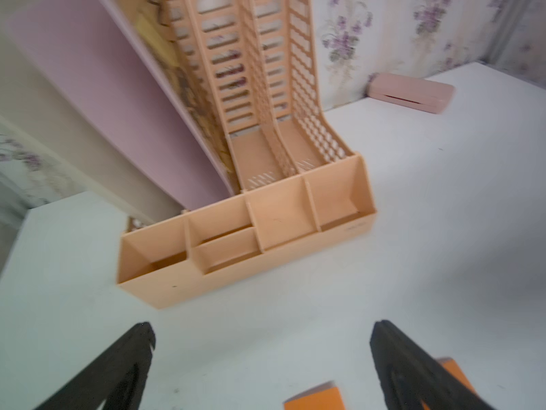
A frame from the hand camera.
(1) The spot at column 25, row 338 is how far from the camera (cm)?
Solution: The camera is 31.0 cm from the spot at column 25, row 338.
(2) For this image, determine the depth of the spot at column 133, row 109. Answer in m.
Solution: It's 0.193 m away.
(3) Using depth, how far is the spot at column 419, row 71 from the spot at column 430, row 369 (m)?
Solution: I'd say 0.744 m.
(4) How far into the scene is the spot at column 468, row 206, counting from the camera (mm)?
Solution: Approximately 358 mm.
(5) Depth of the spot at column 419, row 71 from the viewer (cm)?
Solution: Somewhere near 61.7 cm.
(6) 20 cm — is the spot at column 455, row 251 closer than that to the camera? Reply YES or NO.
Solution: NO.
